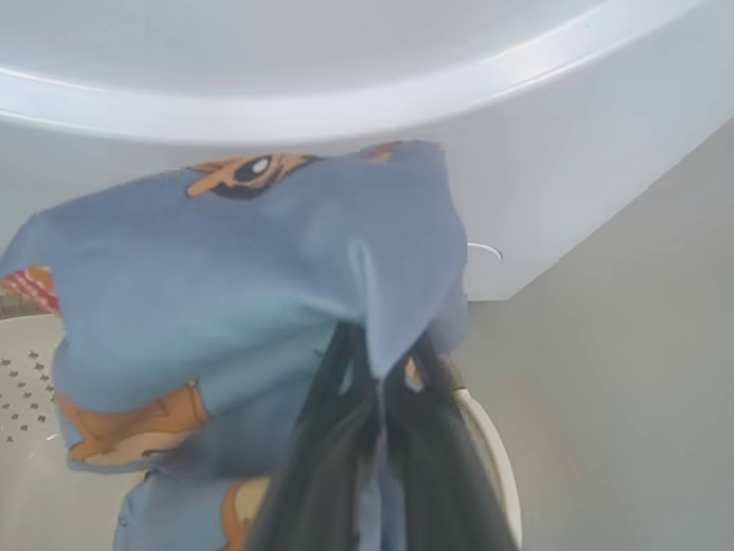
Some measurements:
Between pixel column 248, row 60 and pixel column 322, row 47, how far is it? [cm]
I'd say 3.1 centimetres.
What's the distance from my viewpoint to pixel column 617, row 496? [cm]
Approximately 47.1 centimetres.
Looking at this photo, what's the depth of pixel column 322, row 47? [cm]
About 22.2 centimetres.
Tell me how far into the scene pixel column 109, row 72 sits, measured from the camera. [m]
That's 0.212 metres.
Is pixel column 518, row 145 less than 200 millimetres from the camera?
No
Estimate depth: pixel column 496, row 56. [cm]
Estimated at 23.6 centimetres.
